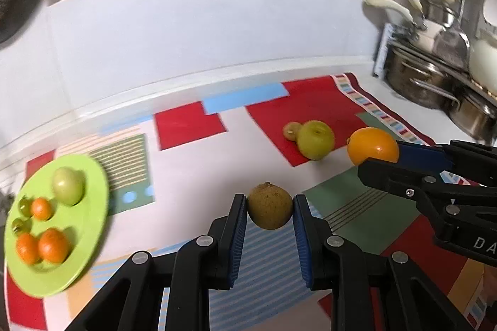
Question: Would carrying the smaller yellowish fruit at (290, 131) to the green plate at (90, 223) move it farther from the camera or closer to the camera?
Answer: Closer.

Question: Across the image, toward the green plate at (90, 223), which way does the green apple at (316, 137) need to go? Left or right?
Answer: Left.

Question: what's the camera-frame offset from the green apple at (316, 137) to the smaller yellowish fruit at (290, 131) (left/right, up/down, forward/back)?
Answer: 0.027 m to the left, then 0.010 m up, then 0.043 m forward.

